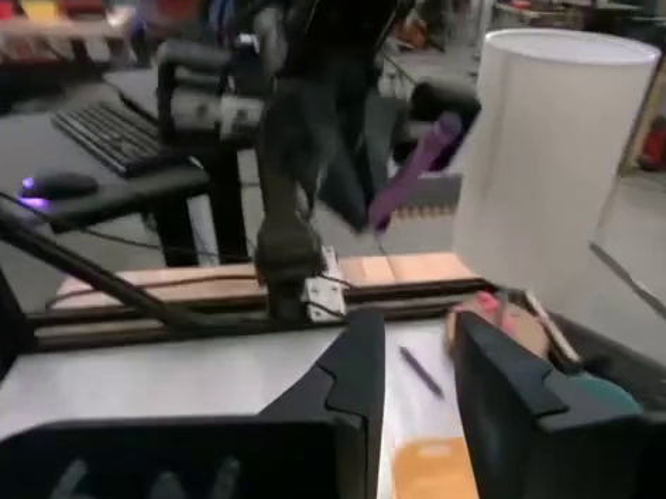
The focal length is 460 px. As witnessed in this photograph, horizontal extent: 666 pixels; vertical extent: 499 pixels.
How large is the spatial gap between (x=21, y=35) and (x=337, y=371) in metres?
2.425

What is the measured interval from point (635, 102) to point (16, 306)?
745mm

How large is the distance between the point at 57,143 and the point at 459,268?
94.4 cm

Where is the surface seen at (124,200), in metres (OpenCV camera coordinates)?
(-0.391, -0.092, 0.904)

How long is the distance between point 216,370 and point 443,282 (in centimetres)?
37.8

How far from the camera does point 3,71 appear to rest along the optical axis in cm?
259.9

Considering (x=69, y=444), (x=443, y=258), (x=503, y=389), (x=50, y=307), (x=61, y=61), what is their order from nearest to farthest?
1. (x=69, y=444)
2. (x=503, y=389)
3. (x=50, y=307)
4. (x=443, y=258)
5. (x=61, y=61)

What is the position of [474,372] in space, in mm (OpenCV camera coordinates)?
(28, 24, 87)

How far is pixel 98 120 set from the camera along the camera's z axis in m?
1.151

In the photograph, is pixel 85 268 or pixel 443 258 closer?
pixel 85 268

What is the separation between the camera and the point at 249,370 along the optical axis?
0.623 meters

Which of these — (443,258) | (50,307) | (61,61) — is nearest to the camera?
(50,307)

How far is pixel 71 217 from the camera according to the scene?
849 mm

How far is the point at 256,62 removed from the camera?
26.0cm

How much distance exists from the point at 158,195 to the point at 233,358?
0.446 m

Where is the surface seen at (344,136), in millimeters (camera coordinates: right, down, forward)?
(7, -63, 255)

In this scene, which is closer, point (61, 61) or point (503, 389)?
point (503, 389)

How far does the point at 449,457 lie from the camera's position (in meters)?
0.474

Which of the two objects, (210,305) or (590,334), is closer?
(210,305)

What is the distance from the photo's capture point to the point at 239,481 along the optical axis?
1.47 inches

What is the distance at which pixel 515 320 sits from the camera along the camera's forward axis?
2.102ft

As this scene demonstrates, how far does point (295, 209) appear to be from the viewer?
62.4 cm

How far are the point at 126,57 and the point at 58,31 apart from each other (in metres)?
0.256
